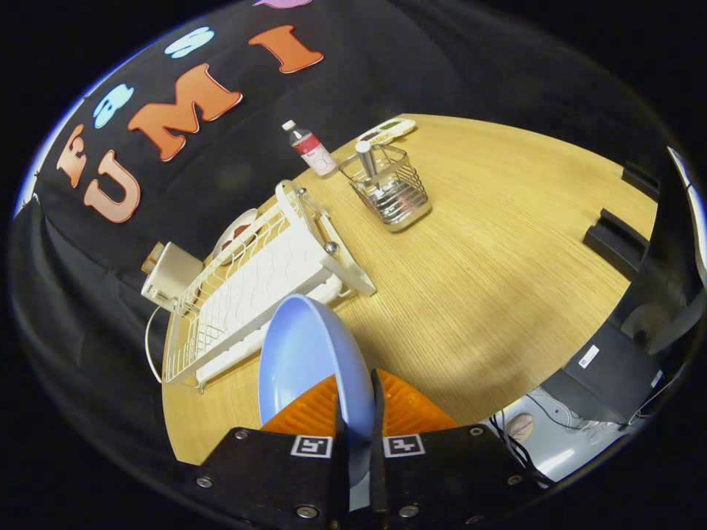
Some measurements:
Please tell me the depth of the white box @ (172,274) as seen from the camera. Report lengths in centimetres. approx. 50.3 centimetres
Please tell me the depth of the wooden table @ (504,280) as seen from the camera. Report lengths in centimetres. approx. 18.8 centimetres
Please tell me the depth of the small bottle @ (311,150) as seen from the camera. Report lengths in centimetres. approx. 46.4 centimetres
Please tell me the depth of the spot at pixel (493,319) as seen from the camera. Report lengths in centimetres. approx. 17.4 centimetres
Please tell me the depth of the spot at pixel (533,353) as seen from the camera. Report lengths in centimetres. approx. 13.6 centimetres
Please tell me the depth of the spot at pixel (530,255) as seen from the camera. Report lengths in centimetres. approx. 18.4 centimetres
